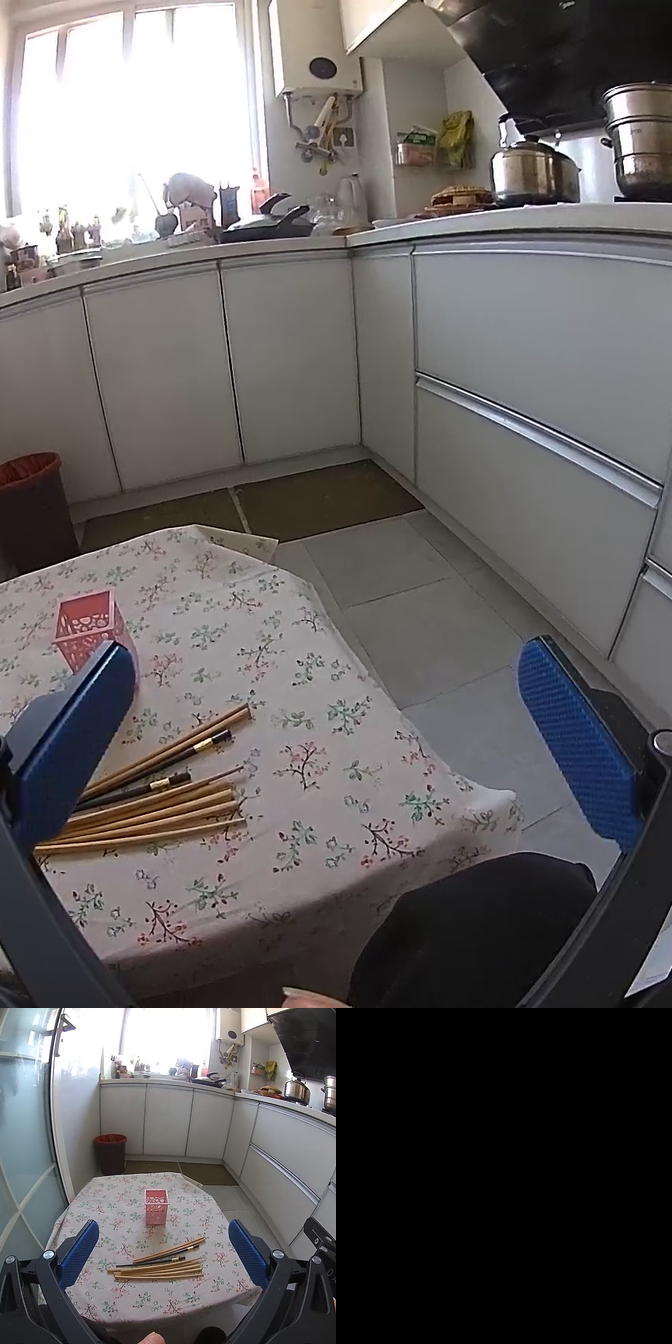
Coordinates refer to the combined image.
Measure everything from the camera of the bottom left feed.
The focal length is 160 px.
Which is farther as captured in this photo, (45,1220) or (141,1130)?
(141,1130)

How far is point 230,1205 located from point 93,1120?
1.226m

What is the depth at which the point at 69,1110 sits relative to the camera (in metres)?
0.701

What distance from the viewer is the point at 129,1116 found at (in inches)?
50.84

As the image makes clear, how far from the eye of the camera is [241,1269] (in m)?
0.385

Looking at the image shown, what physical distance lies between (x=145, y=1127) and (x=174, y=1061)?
3.329ft

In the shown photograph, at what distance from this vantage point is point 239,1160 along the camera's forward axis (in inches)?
50.18

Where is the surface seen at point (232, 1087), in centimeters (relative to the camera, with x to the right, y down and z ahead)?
(71.0, -97.0, 145.9)

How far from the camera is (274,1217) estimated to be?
2.656 feet

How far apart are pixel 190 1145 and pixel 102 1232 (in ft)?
3.949

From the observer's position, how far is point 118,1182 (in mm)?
726

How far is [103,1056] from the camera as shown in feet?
3.200

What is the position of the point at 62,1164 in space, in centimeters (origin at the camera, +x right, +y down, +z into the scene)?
(-40.1, -4.7, 51.0)

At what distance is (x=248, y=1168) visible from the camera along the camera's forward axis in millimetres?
1125

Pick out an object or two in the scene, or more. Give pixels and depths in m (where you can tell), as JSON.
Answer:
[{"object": "pink perforated square holder", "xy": [156, 1206], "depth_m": 0.490}, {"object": "frosted glass door", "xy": [2, 1153]}, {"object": "red liner", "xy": [110, 1138]}, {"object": "floral cloth", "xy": [113, 1204], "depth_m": 0.598}]

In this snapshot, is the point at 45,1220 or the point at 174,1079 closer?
the point at 45,1220

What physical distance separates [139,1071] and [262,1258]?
2.007m

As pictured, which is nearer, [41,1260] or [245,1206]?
[41,1260]
